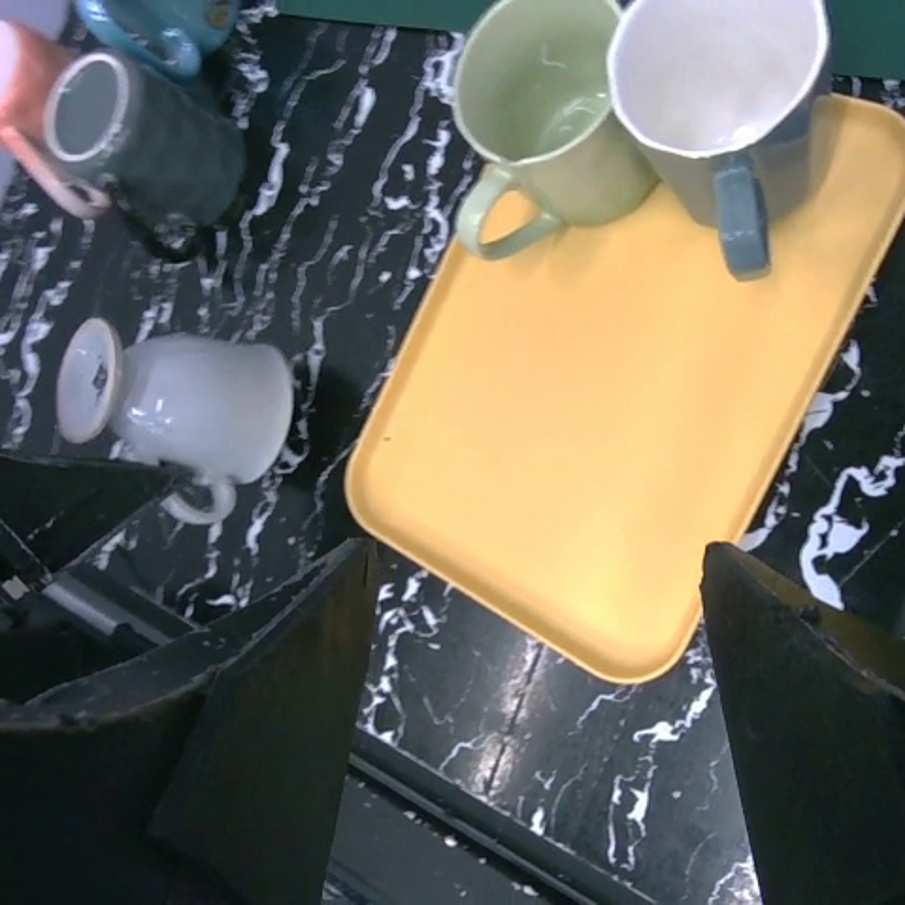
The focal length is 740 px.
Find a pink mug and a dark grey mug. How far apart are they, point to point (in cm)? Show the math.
Pink mug: at (4, 70), depth: about 48.1 cm
Dark grey mug: at (127, 131), depth: about 43.9 cm
Offset across the image: about 12.0 cm
Depth offset = 48.1 - 43.9 = 4.2 cm
Straight-line distance = sqrt(offset across the image^2 + depth offset^2) = sqrt(12.0^2 + 4.2^2) = 12.7 cm
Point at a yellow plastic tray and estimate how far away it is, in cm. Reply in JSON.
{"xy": [587, 415], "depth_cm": 39.5}
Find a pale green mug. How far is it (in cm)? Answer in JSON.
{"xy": [532, 93], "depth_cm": 38.1}
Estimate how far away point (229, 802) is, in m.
0.080
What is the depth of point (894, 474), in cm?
33.8
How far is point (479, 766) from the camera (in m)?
0.399
